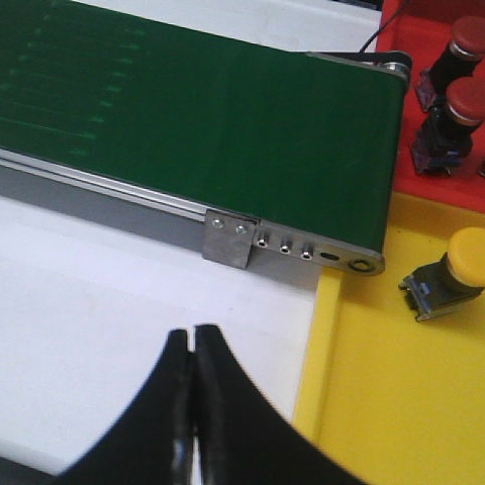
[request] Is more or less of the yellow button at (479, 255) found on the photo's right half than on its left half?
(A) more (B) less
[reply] A
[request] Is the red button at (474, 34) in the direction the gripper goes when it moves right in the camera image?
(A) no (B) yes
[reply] B
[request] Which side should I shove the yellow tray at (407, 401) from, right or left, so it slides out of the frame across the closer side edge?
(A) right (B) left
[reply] B
